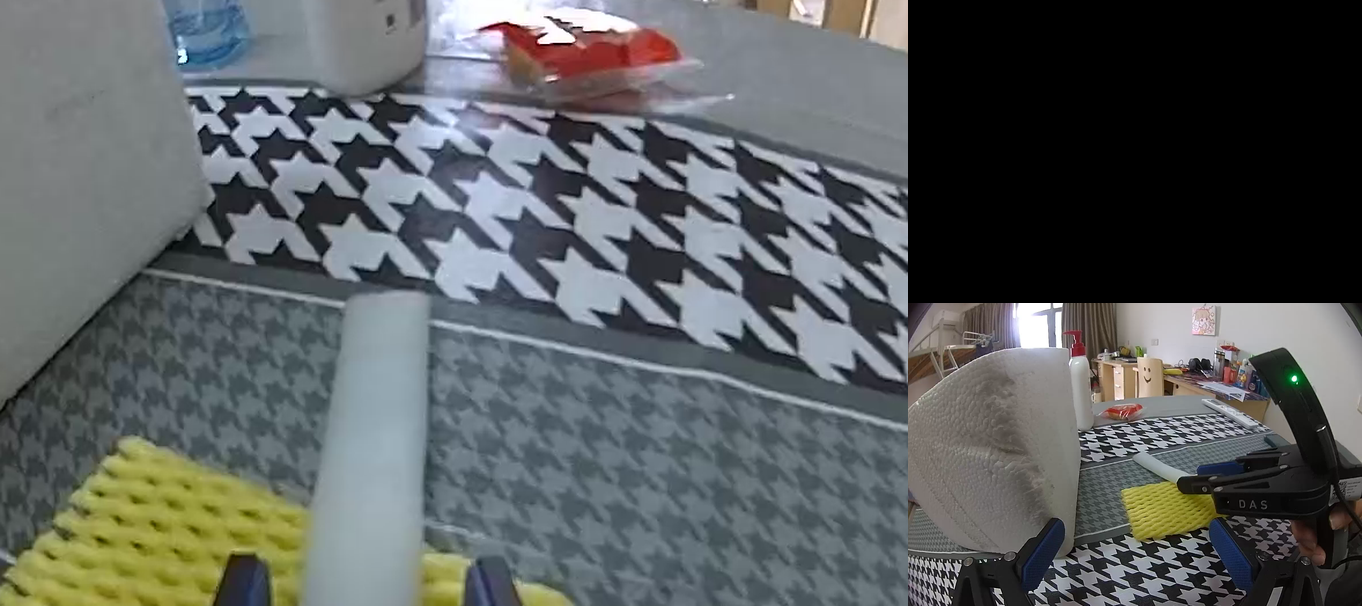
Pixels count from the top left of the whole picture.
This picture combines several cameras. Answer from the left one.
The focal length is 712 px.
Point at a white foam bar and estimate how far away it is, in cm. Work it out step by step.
Position in the image: (372, 492)
Opposite edges: (316, 481), (425, 496)
Span in pixels = sqrt((425 - 316)^2 + (496 - 481)^2) = 110 px
Physical span ≈ 2.3 cm
Distance = focal length * physical span / span in pixels = 712 * 2.3 / 110 = 14.9 cm
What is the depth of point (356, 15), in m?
0.26
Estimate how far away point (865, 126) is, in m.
0.24
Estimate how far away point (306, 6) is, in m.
0.26
